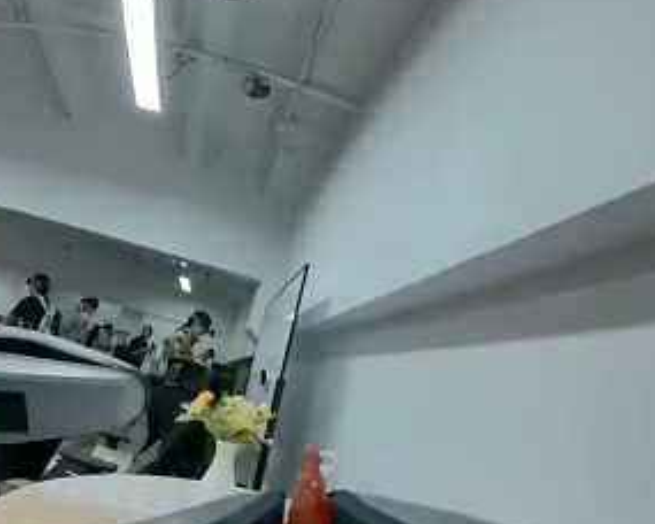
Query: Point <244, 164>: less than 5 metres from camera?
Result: yes
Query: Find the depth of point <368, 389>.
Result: 1.34 metres
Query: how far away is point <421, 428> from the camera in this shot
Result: 0.95 metres
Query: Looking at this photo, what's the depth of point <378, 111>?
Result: 1.92 metres
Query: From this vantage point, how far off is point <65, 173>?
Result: 3.01 metres
